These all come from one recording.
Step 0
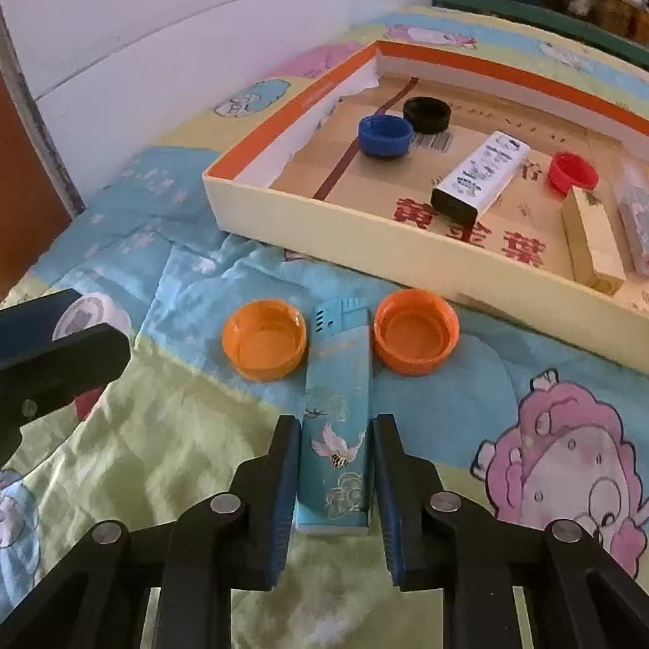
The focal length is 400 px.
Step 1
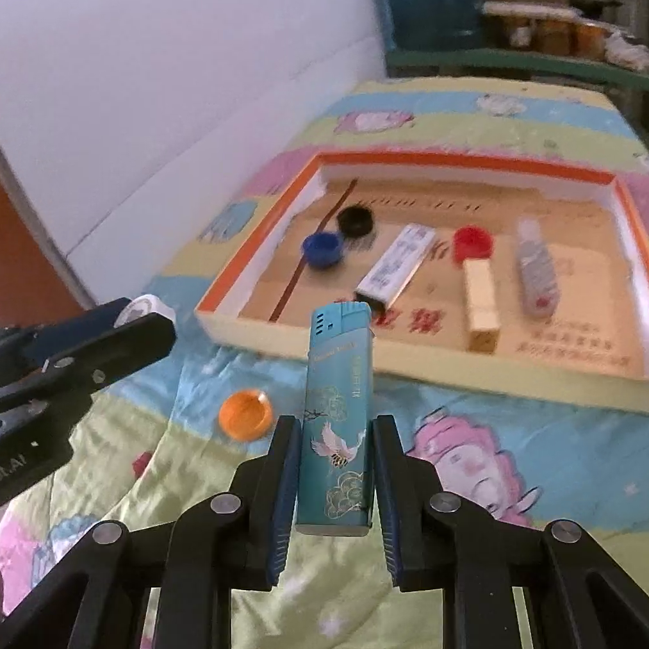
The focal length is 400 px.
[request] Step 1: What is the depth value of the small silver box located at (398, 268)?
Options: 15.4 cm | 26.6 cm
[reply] 26.6 cm
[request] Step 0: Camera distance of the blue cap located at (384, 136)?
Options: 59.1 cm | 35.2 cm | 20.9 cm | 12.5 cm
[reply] 20.9 cm
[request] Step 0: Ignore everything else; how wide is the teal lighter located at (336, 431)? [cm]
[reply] 2.1 cm.
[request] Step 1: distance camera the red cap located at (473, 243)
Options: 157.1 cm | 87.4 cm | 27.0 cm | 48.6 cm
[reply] 27.0 cm
